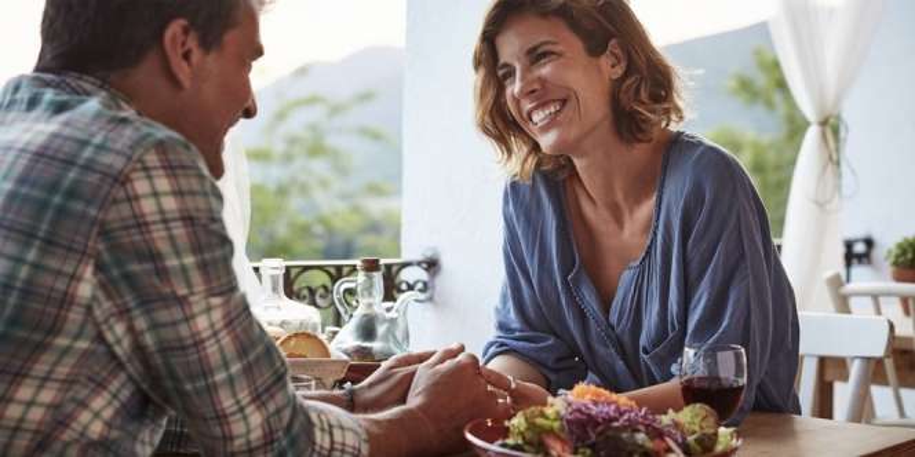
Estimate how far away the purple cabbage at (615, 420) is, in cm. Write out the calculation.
Opposite edges: (567, 432), (681, 436)
Real size: about 12.2 cm
Size in pixels = sqrt((681 - 567)^2 + (436 - 432)^2) = 114 px
Focal length: about 1280 px
Depth = focal length * real size / size in pixels = 1280 * 12.2 / 114 = 137.0 cm
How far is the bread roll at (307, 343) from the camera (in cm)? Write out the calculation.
Opposite edges: (276, 344), (328, 344)
Real size: about 8.1 cm
Size in pixels = 328 - 276 = 52 px
Depth = focal length * real size / size in pixels = 1280 * 8.1 / 52 = 199.4 cm
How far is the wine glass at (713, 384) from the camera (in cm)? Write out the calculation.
Opposite edges: (723, 344), (723, 423)
Real size: about 9.5 cm
Size in pixels = 423 - 344 = 79 px
Depth = focal length * real size / size in pixels = 1280 * 9.5 / 79 = 153.9 cm
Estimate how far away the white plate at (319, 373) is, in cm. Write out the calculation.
Opposite edges: (287, 364), (349, 365)
Real size: about 9.3 cm
Size in pixels = sqrt((349 - 287)^2 + (365 - 364)^2) = 62 px
Depth = focal length * real size / size in pixels = 1280 * 9.3 / 62 = 192.0 cm
